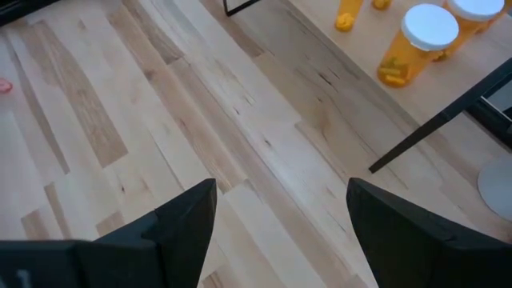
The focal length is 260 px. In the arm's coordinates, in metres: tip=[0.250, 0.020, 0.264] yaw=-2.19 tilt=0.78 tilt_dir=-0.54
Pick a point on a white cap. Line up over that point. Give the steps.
White cap: at (429, 23)
Going straight down, the gripper lands at: (280, 238)
Offset right in the picture ≈ 0.129 m
Offset up in the picture ≈ 0.156 m
Picture right, in the arm's axes = (cos(yaw), sin(yaw)) = (cos(-2.19), sin(-2.19)) = (-0.580, -0.814)
Picture up, in the arm's axes = (-sin(yaw), cos(yaw)) = (0.814, -0.580)
Move = offset right · picture right + offset up · picture up = 0.129 · (-0.580, -0.814) + 0.156 · (0.814, -0.580) = (0.052, -0.195) m
Target = tip + move = (0.250, 0.020) + (0.052, -0.195) = (0.302, -0.175) m
Distance to move = √(0.052² + (-0.195)²) = 0.202 m
Lined up already (within 0.02 m)? 0.202 ≥ 0.02, so no
